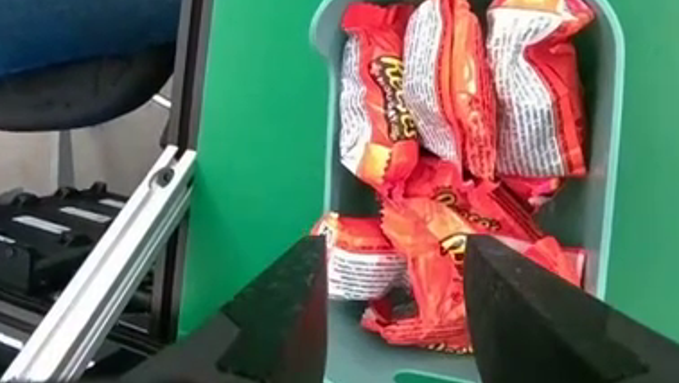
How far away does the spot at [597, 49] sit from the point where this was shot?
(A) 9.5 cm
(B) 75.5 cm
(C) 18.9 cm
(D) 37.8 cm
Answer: C
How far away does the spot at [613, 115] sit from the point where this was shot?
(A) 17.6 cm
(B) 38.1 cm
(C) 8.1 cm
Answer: A
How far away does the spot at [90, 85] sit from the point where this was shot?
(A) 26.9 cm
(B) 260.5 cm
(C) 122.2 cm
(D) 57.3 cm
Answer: D
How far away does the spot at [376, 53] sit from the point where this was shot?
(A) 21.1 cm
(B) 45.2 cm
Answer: A
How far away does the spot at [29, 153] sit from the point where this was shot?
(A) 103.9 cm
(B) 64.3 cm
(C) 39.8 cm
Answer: A
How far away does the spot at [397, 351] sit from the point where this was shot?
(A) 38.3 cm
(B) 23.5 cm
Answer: B
